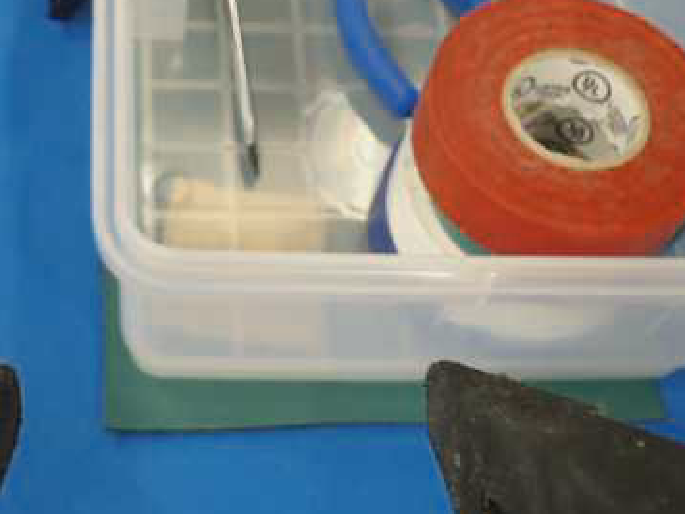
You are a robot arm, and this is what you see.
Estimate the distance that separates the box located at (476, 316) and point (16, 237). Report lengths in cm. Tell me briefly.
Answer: That's roughly 13.9 centimetres.
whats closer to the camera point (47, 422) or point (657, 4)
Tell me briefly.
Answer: That would be point (47, 422).
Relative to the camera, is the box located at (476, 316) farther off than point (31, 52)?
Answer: nope
